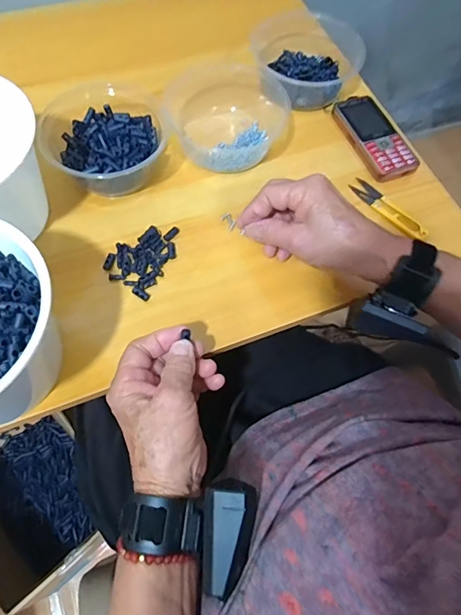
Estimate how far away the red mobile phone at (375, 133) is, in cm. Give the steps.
Edge pixels: (344, 100), (402, 176)
Physical size parallel to the image plane: about 12.1 cm
Apparent size = sqrt((402 - 344)^2 + (176 - 100)^2) = 96 px
Focal length: about 430 px
Distance = focal length * physical size / apparent size = 430 * 12.1 / 96 = 54.2 cm
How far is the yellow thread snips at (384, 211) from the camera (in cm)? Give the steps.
Edge pixels: (356, 179), (427, 236)
Physical size parallel to the image plane: about 10.6 cm
Apparent size = sqrt((427 - 356)^2 + (236 - 179)^2) = 91 px
Distance = focal length * physical size / apparent size = 430 * 10.6 / 91 = 50.1 cm
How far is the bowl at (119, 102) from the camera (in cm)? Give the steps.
Edge pixels: (36, 139), (168, 139)
Physical size parallel to the image plane: about 15.0 cm
Apparent size = 168 - 36 = 132 px
Distance = focal length * physical size / apparent size = 430 * 15.0 / 132 = 48.9 cm
